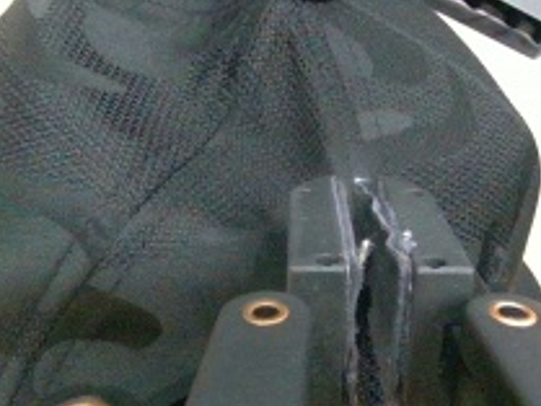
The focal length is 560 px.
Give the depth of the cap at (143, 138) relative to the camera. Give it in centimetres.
11 centimetres
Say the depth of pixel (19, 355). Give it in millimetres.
95 millimetres
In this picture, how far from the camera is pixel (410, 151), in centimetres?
12 centimetres
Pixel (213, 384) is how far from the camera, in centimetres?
6 centimetres
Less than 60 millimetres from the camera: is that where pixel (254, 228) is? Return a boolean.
false
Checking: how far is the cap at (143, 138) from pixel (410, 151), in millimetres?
55 millimetres
